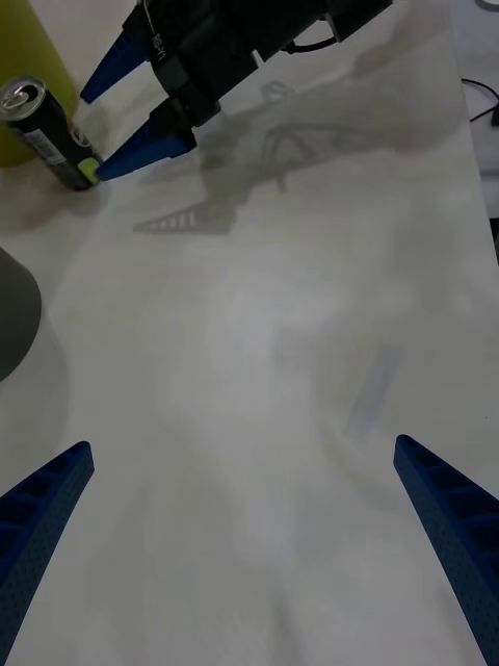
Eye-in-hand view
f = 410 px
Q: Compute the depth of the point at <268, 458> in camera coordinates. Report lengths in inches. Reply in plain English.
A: The distance between the lens and the point at <268, 458> is 12.7 in.
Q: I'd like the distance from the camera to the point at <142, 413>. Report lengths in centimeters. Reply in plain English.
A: Seen from the camera, the point at <142, 413> lies at a depth of 35.8 cm.
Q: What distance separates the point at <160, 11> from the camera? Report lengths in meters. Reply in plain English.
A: The camera is separated from the point at <160, 11> by 0.285 m.
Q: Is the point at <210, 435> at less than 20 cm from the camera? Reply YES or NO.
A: NO
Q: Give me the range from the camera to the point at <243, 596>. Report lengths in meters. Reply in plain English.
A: The range from the camera to the point at <243, 596> is 0.295 m.
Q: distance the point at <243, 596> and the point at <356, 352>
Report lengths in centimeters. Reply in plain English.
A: The estimated distance from the point at <356, 352> to the point at <243, 596> is 20.3 cm.
